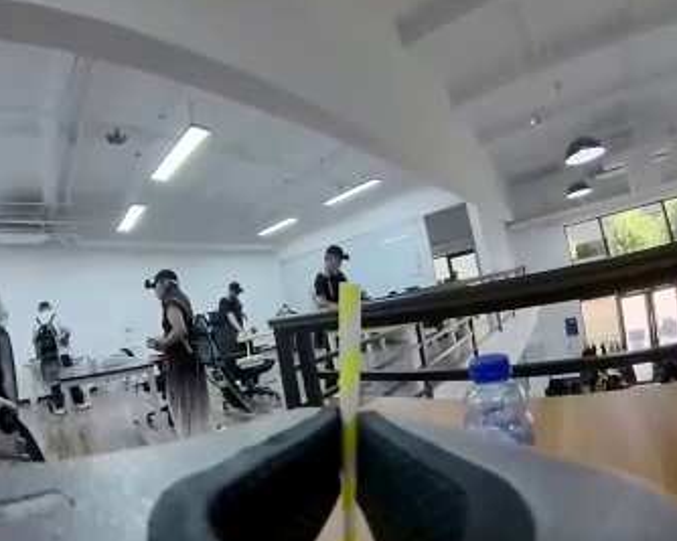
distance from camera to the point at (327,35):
1932mm
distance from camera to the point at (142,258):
5601mm
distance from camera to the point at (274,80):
1489mm
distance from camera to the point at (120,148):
3736mm
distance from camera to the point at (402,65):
2917mm
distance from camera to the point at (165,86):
2920mm
